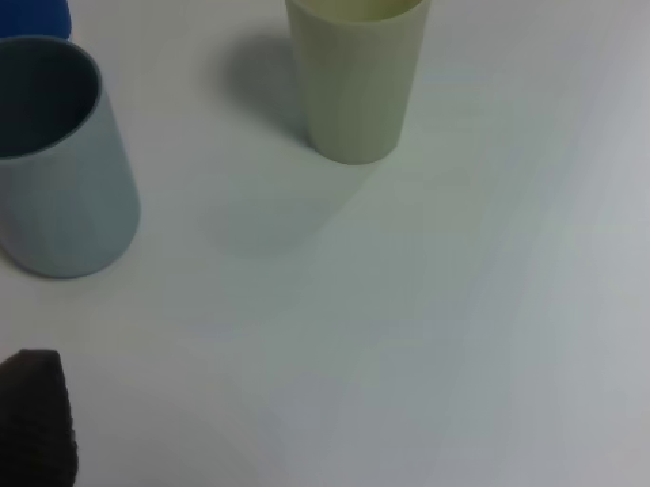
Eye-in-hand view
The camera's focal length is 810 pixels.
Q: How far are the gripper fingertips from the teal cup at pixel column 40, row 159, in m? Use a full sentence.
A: The gap from the gripper tips to the teal cup at pixel column 40, row 159 is around 0.246 meters.
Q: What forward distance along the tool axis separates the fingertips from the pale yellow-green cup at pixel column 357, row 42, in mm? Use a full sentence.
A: Ignoring sideways offset, the pale yellow-green cup at pixel column 357, row 42 is ahead of the fingertips along the approach axis by 262 millimeters.
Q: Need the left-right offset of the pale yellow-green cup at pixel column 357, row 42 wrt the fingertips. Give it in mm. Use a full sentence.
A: For the fingers to line up with the pale yellow-green cup at pixel column 357, row 42, the hand should shift 12 millimeters left.
